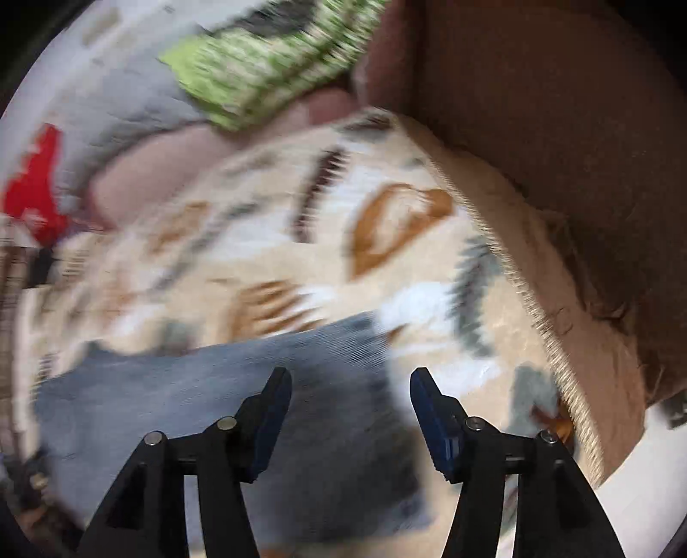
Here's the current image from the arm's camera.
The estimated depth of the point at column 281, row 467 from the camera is 0.171 m.
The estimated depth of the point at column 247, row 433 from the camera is 0.073 m.
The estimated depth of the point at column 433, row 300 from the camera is 0.229 m.
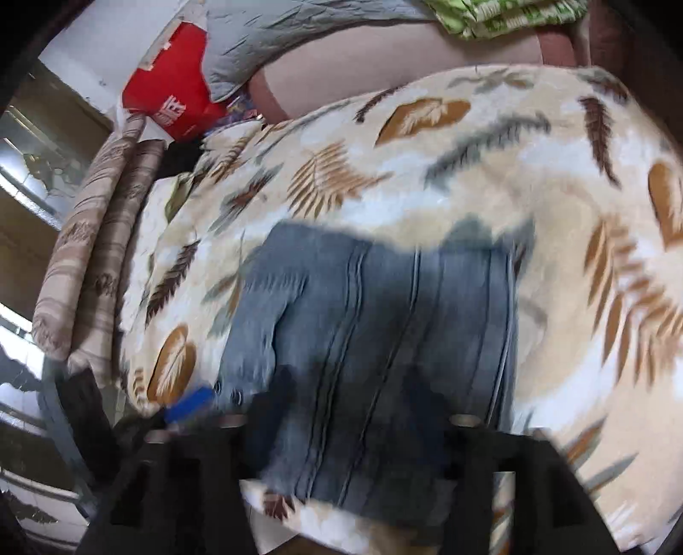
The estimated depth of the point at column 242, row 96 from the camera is 0.508 m.
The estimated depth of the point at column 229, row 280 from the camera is 0.319 m.
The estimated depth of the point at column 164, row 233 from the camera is 0.413 m.
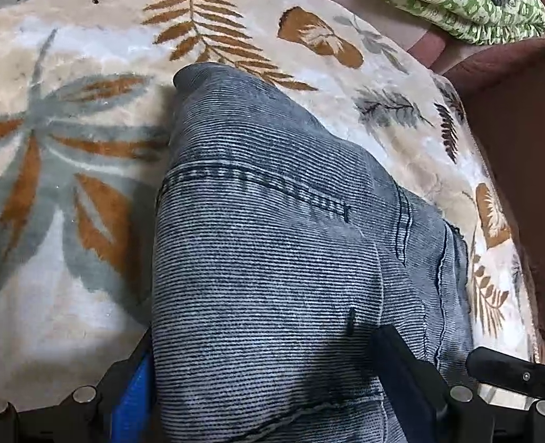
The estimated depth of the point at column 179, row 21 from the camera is 0.211 m.
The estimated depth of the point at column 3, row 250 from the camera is 0.091 m.
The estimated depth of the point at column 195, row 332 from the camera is 0.084 m.
